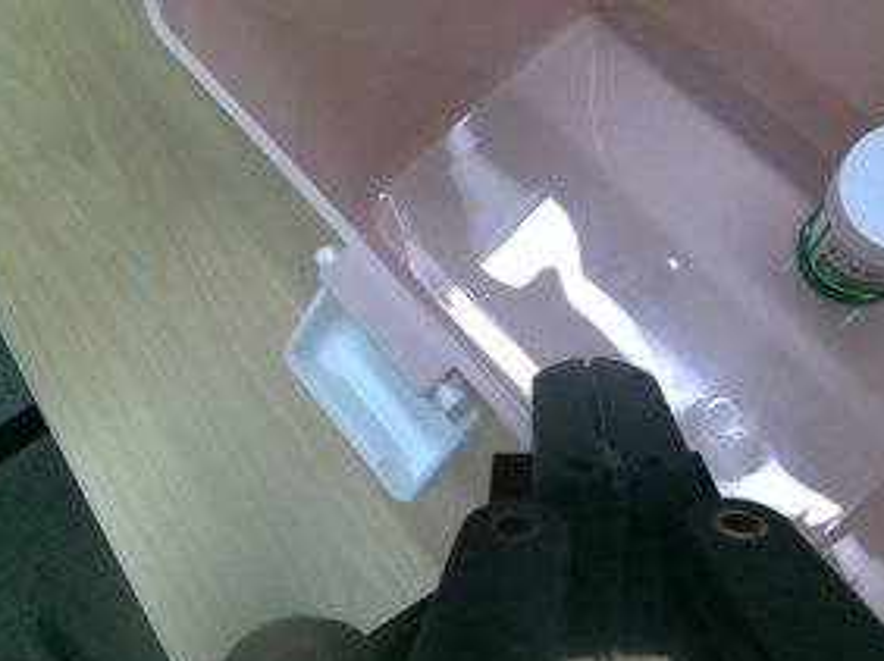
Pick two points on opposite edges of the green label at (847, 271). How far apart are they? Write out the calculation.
Physical span: about 3.4 cm
Edge pixels: (801, 237), (882, 297)
Apparent span = sqrt((882 - 801)^2 + (297 - 237)^2) = 101 px
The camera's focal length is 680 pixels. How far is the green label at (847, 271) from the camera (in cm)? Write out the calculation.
Distance from the camera = focal length * physical span / apparent span = 680 * 3.4 / 101 = 22.9 cm
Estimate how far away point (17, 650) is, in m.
0.320
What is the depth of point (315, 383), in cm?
15.2
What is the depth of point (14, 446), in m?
0.436
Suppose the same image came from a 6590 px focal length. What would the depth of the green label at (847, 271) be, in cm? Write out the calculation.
Distance from the camera = focal length * physical span / apparent span = 6590 * 3.4 / 101 = 221.8 cm
